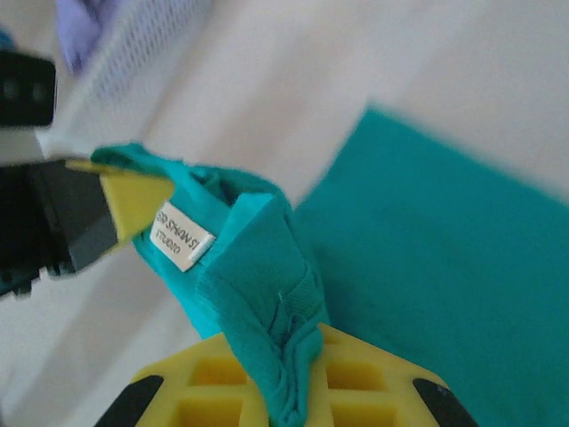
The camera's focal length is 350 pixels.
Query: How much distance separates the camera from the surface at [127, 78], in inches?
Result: The camera sees the surface at [127, 78] at a depth of 17in.
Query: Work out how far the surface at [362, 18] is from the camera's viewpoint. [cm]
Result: Looking through the camera, the surface at [362, 18] is about 33cm away.
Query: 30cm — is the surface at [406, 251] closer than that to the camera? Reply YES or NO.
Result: YES
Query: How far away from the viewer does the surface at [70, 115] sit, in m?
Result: The range from the camera to the surface at [70, 115] is 0.38m.
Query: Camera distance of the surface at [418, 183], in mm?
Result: Along the camera's viewing axis, the surface at [418, 183] is 241mm out.
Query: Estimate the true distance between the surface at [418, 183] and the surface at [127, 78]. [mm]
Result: From the surface at [418, 183] to the surface at [127, 78] it is 372mm.
